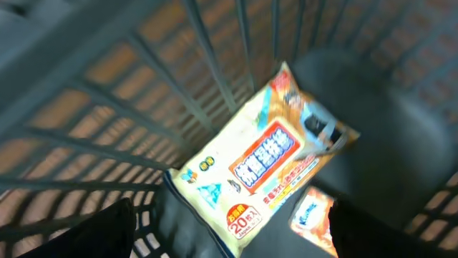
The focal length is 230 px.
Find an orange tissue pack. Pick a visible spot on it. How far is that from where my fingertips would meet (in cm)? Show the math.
Where the fingertips would meet: at (228, 211), depth ≈ 9.5 cm
Orange tissue pack: at (314, 214), depth ≈ 26.3 cm
Ahead = object depth - fingertip depth = 26.3 - 9.5 = 16.8 cm
Right of the fingertips ≈ 9.6 cm
Down from the fingertips ≈ 6.3 cm
Distance = √(ahead² + right² + down²) = √(16.8² + 9.6² + 6.3²) = 20.3 cm
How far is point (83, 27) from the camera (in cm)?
9.9
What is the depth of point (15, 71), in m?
0.094
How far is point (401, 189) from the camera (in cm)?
27.7
